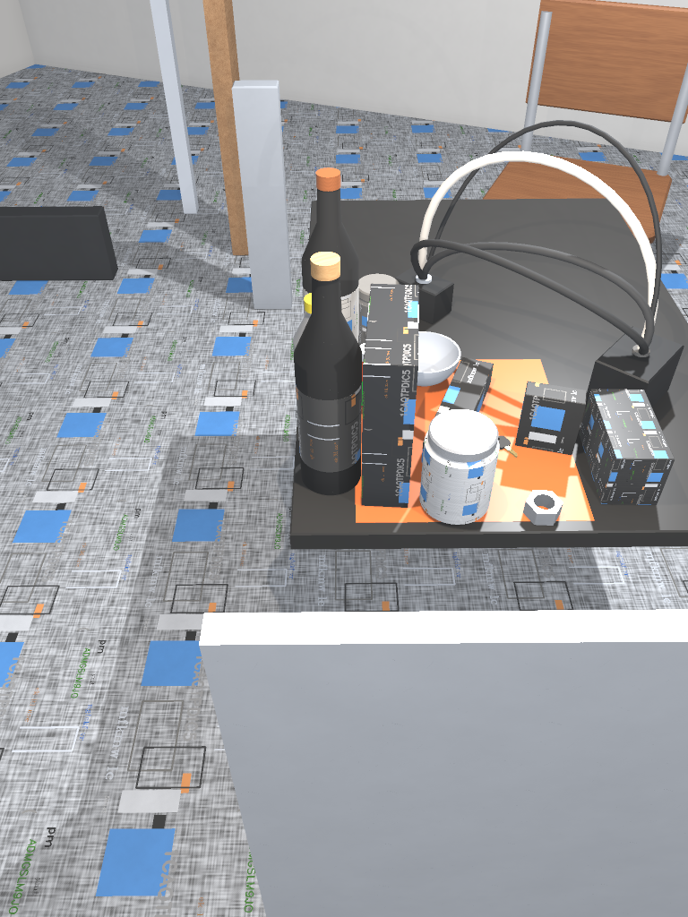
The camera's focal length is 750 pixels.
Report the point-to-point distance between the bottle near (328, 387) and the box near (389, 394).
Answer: 6.8 cm
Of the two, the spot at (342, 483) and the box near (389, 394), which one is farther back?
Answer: the spot at (342, 483)
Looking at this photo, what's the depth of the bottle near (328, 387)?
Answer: 81.2 cm
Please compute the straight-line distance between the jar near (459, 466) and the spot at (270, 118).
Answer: 153.5 cm
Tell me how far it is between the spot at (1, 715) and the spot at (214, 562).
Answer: 50.2 cm
